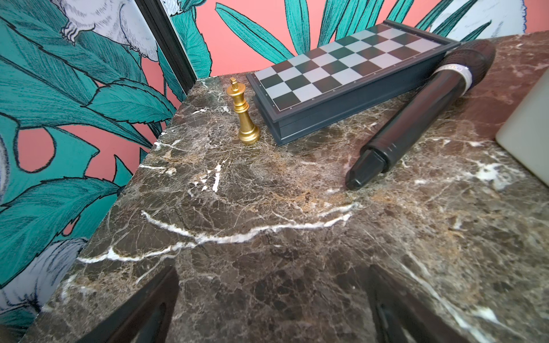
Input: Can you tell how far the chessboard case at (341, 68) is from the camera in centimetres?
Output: About 26 cm
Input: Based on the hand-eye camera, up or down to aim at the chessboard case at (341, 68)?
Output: Up
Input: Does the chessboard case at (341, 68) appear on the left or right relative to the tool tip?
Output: Right
